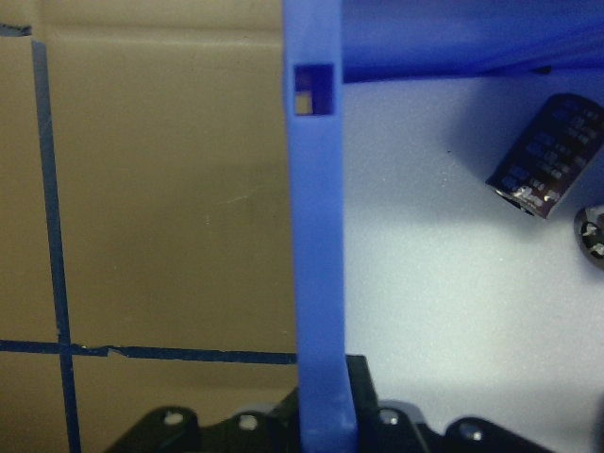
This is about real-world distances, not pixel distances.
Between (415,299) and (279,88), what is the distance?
0.170 m

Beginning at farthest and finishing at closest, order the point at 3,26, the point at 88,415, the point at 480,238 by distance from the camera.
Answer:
the point at 88,415
the point at 3,26
the point at 480,238

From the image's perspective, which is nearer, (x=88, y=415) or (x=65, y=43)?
(x=65, y=43)

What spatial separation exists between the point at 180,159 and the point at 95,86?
77mm

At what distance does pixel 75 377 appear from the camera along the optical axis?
35.4 cm

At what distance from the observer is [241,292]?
0.337m

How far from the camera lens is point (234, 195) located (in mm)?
322

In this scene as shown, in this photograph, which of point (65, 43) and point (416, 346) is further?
point (65, 43)

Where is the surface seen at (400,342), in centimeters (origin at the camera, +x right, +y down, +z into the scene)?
(5.5, 6.8, 25.3)

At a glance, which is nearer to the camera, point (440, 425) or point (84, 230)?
point (440, 425)

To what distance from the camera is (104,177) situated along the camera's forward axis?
1.051 feet

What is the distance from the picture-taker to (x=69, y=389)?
35.7cm

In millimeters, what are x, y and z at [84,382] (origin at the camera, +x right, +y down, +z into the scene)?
(-180, 128, 355)

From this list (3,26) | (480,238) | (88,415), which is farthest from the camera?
(88,415)

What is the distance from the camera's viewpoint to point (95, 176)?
12.60 inches

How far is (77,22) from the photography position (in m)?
0.298

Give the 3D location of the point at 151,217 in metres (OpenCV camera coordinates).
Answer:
(-0.115, -0.006, 0.326)

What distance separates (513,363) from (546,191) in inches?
4.19

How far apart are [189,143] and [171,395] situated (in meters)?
0.204

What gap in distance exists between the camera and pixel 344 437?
4.07 inches

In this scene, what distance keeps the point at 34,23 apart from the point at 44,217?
137mm

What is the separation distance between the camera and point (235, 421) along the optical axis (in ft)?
0.361

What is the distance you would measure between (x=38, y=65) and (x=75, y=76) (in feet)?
0.089
